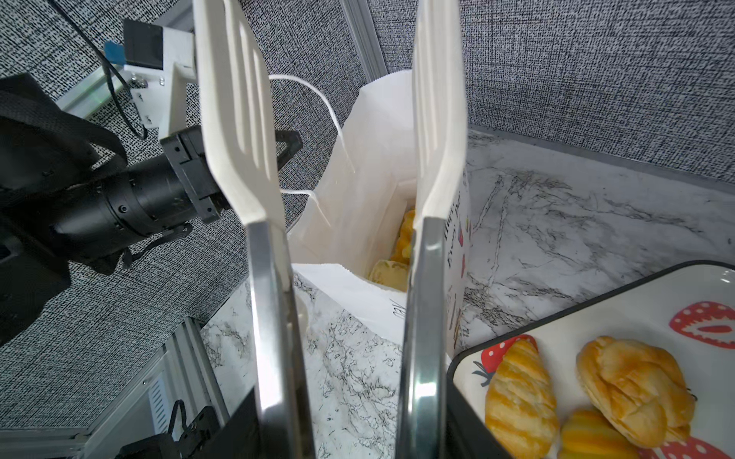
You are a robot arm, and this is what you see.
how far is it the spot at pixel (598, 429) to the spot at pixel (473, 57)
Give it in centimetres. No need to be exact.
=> 54
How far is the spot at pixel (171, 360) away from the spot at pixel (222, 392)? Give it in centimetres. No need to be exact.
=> 18
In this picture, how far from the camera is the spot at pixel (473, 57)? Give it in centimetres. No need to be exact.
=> 49
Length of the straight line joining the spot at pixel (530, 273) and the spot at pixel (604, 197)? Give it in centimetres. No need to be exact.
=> 16
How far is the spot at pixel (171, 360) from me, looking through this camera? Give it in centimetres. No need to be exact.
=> 56
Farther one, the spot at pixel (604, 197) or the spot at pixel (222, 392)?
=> spot at pixel (222, 392)
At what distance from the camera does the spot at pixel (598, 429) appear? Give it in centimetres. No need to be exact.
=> 25
